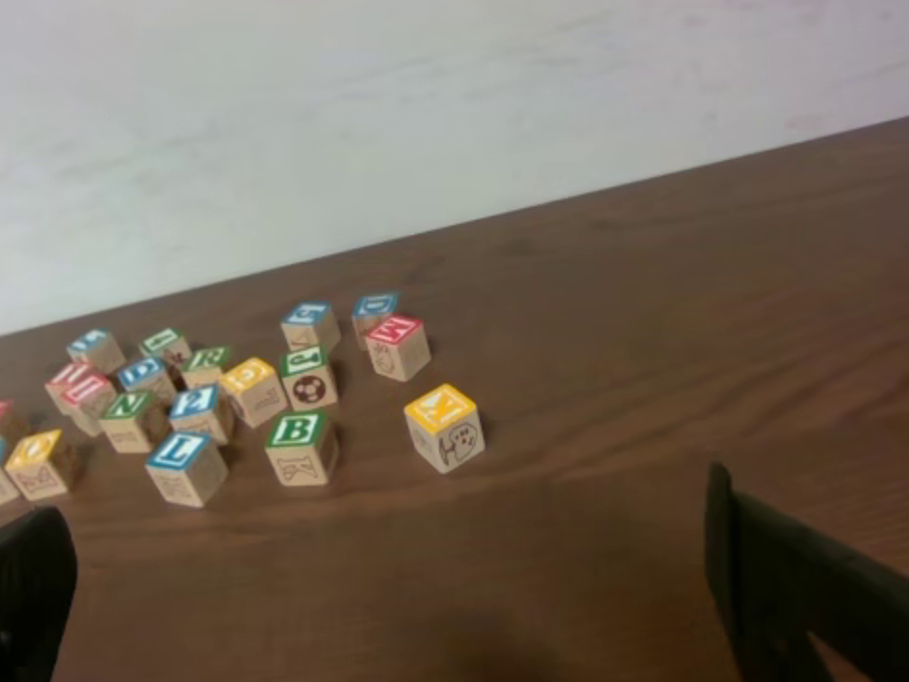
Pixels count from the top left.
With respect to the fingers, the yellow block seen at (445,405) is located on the right.
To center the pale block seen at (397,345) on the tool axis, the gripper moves 0.011 m to the right and 0.103 m down.
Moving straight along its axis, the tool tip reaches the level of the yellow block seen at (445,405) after 0.214 m.
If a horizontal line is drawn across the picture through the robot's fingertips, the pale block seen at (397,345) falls above it.
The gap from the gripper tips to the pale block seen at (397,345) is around 0.307 m.
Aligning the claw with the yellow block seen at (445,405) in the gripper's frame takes 0.035 m to the right and 0.102 m down.
